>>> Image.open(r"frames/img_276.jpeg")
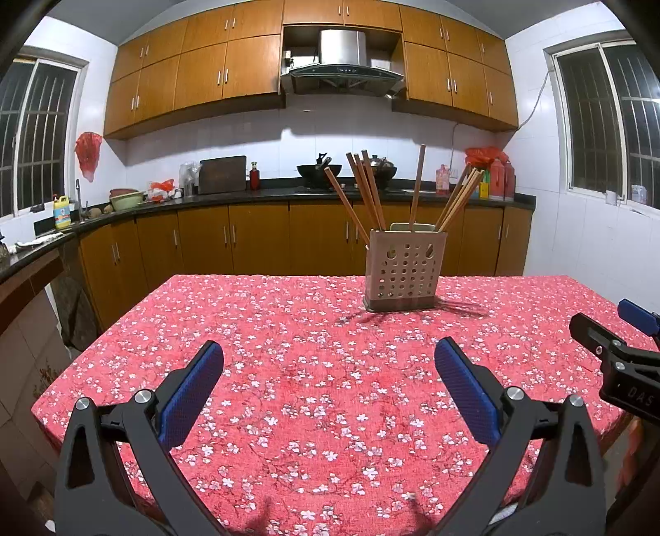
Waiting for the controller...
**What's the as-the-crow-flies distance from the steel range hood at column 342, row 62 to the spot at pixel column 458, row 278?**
174 centimeters

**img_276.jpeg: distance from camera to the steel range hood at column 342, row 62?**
140 centimeters

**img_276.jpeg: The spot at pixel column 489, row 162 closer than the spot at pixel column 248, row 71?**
No

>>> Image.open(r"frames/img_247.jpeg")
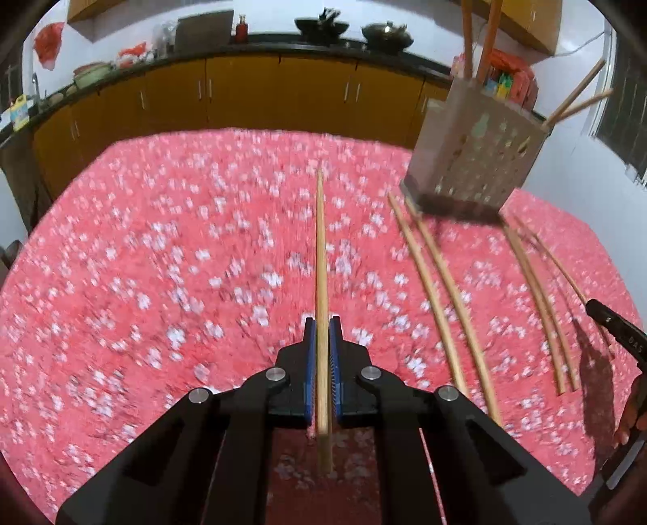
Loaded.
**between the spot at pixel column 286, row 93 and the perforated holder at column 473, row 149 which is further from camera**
The spot at pixel column 286, row 93

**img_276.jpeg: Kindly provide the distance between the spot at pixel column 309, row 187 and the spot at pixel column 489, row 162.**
154 centimeters

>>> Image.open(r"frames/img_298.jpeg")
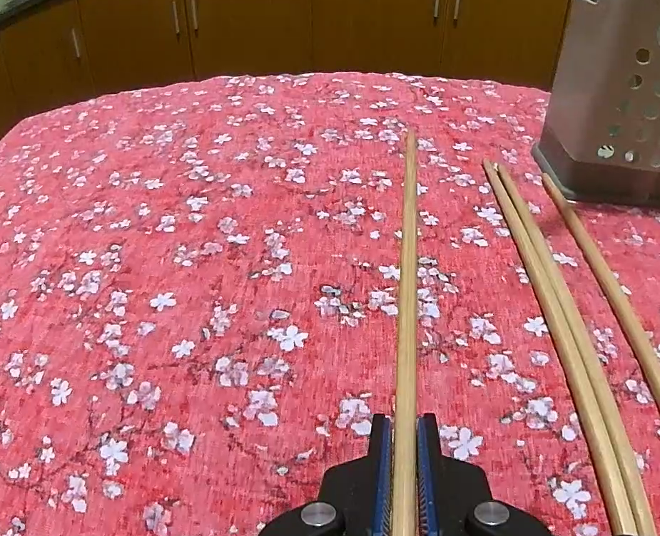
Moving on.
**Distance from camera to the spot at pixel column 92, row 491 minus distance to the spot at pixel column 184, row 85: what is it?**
-23 centimeters

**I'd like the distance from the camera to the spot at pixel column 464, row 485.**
8 centimeters

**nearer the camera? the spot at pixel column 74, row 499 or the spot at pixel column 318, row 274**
The spot at pixel column 74, row 499

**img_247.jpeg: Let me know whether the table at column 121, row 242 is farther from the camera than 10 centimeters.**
Yes

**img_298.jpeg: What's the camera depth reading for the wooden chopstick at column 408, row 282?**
16 centimeters

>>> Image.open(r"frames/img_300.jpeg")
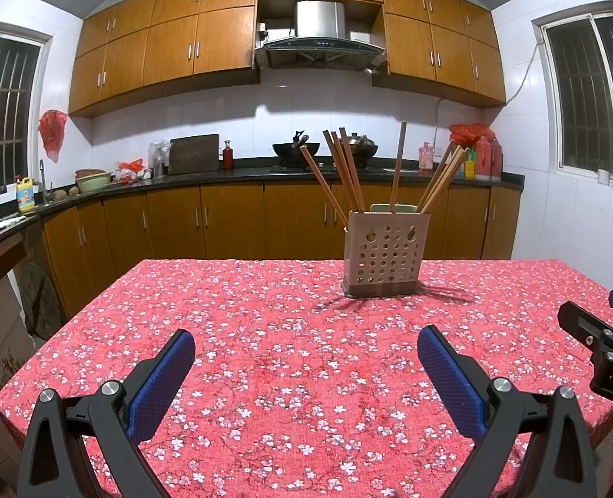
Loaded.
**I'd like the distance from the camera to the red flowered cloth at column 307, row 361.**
29 centimeters

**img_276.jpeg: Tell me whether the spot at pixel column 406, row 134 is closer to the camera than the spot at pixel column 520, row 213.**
No

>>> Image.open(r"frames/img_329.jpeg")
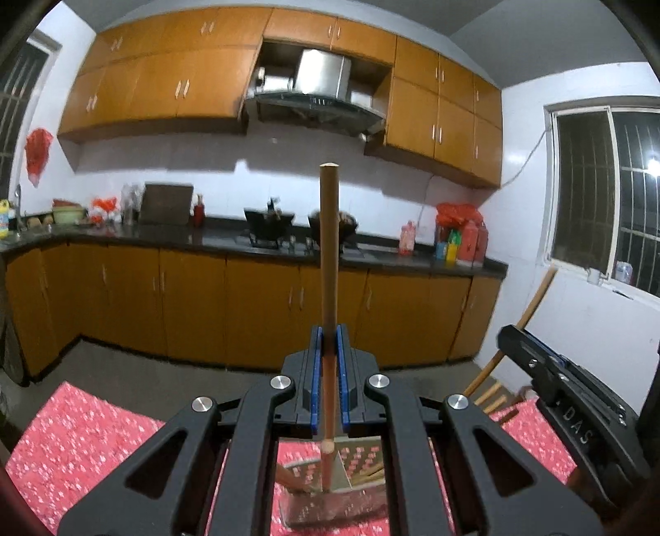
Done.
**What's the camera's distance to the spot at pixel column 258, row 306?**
130 centimeters

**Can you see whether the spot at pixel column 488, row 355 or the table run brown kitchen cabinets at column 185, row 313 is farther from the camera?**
The spot at pixel column 488, row 355

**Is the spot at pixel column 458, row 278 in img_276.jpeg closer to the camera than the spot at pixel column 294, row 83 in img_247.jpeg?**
Yes

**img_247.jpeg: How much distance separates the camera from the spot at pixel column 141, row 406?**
9 centimeters

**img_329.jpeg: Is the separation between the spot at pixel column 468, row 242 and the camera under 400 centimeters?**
Yes

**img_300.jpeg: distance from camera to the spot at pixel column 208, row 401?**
22 centimeters

